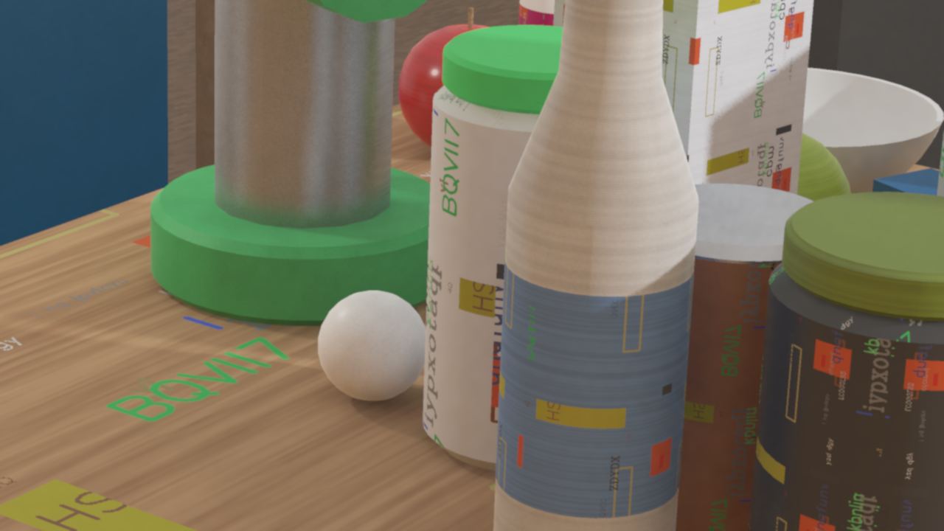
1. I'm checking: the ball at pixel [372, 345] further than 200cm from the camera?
no
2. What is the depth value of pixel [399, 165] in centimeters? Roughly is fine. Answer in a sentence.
It's 127cm away.
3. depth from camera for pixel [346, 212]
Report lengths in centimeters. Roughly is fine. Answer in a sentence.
Pixel [346, 212] sits about 107cm away.
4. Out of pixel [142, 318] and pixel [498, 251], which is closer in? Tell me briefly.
Should be pixel [498, 251].
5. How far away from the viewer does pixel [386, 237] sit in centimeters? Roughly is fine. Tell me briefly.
About 106cm.
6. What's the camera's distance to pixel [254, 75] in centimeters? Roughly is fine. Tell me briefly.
About 105cm from the camera.
